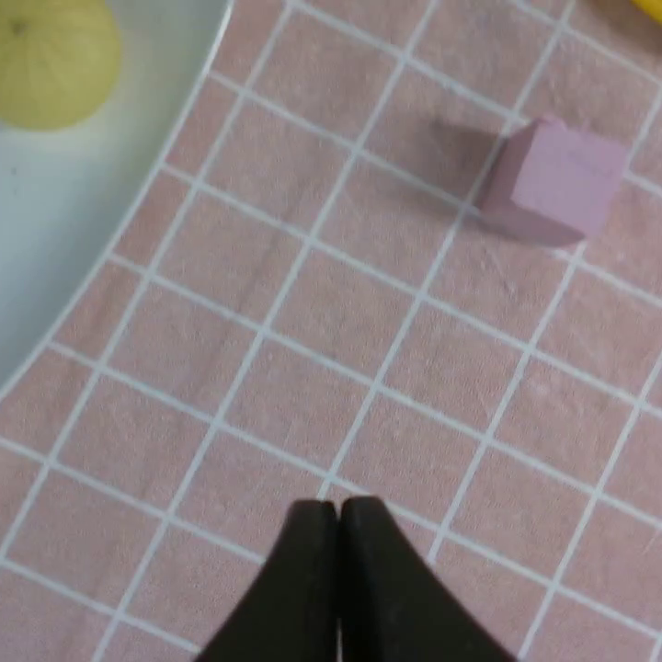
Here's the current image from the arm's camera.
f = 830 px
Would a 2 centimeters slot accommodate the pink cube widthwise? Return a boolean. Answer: False
